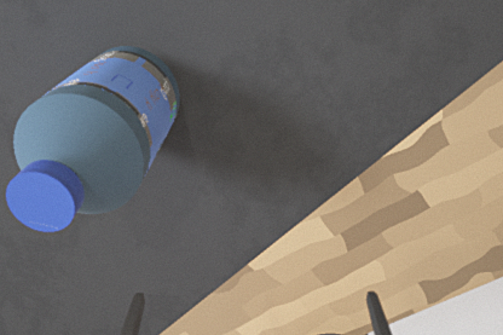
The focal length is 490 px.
Operator: Relative to my gripper, is the bottle on the left or the right?
Robot: Left.
Operator: How far do I need to slide sideways to line up with the point at 359,103?
Robot: Right 7.6 centimeters.
Operator: By how much should the gripper move forward to bring its tips level with the bottle?
Robot: 9.2 centimeters.
